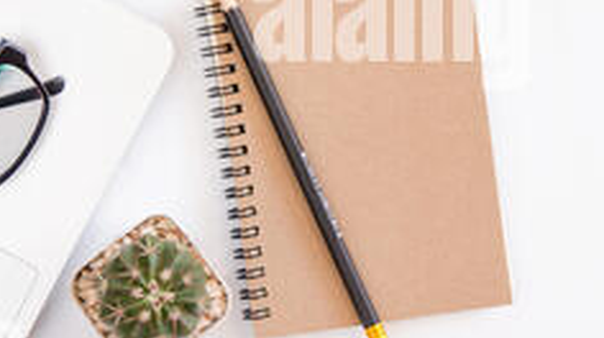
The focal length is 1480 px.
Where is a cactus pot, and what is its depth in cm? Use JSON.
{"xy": [149, 295], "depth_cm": 62.2}
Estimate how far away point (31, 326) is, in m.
0.643
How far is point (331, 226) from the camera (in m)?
0.659
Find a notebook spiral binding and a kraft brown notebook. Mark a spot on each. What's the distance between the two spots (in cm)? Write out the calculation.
Notebook spiral binding: pixel (234, 157), depth ≈ 66.1 cm
Kraft brown notebook: pixel (362, 142), depth ≈ 66.8 cm
Difference in the image plane ≈ 5.7 cm
Depth difference = 66.8 - 66.1 = 0.7 cm
Straight-line distance = √(difference in the image plane² + depth difference²) = √(5.7² + 0.7²) = 5.7 cm
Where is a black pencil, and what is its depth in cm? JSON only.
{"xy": [308, 177], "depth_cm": 65.8}
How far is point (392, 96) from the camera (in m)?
0.669
